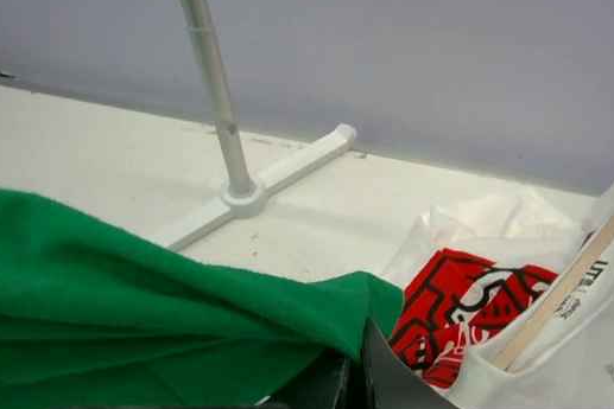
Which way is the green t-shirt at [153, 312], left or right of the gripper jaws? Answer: left
